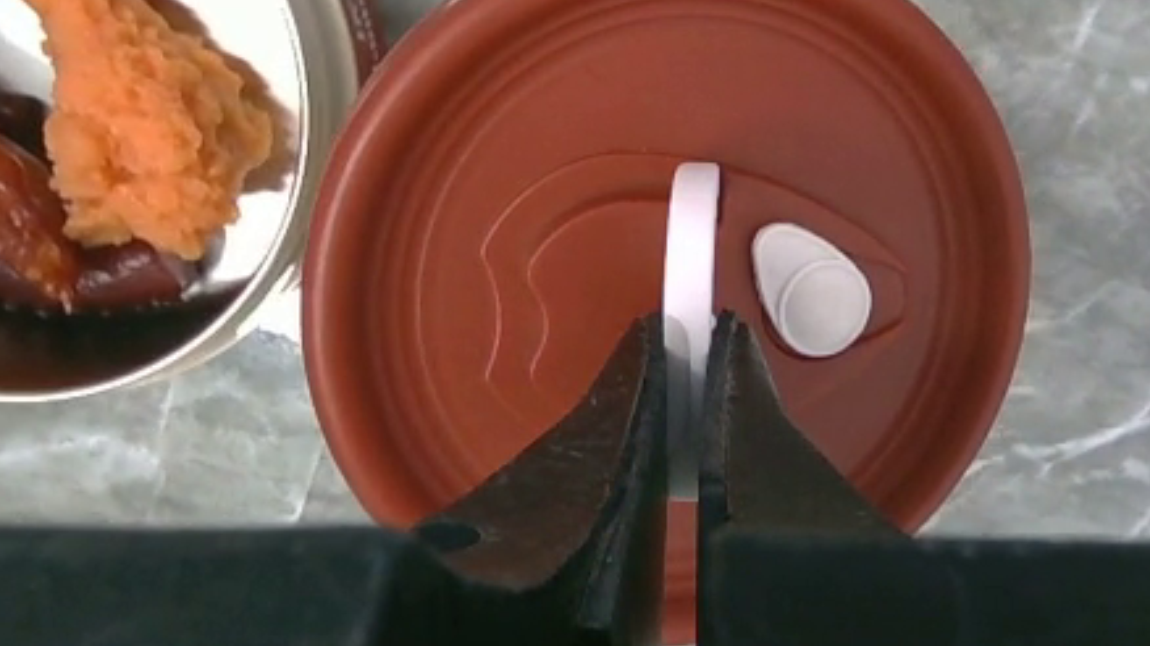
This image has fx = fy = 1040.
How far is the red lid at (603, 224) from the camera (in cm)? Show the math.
True size: about 10.8 cm
Opposite edges: (314, 223), (1025, 226)
Apparent size = sqrt((1025 - 314)^2 + (226 - 223)^2) = 711 px
Distance from the camera = focal length * true size / apparent size = 1040 * 10.8 / 711 = 15.8 cm
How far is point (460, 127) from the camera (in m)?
0.15
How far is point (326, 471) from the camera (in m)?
0.25
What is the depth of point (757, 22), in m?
0.15
